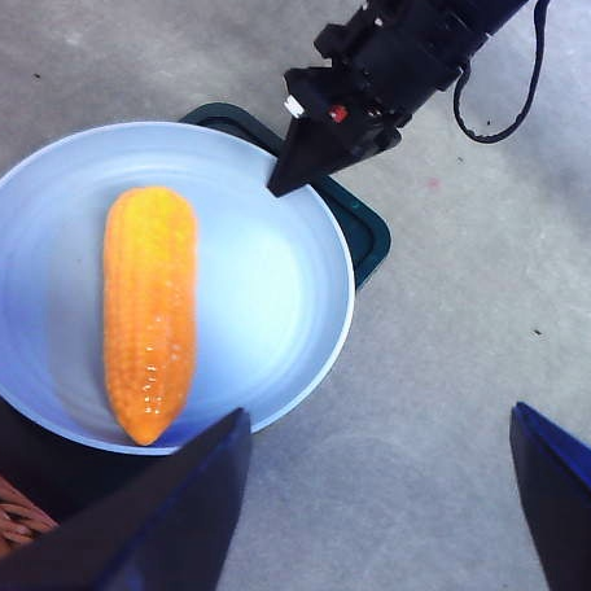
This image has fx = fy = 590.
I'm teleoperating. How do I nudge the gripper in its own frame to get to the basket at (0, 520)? 0.15 meters to the left, 0.10 meters down, 0.08 meters forward.
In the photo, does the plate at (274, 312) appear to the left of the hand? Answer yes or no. Yes.
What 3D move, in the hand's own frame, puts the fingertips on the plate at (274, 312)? 0.07 meters to the left, 0.07 meters down, 0.22 meters forward.
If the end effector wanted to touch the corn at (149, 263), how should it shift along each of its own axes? 0.12 meters to the left, 0.03 meters down, 0.19 meters forward.
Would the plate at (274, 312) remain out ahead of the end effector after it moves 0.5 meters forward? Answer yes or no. No.
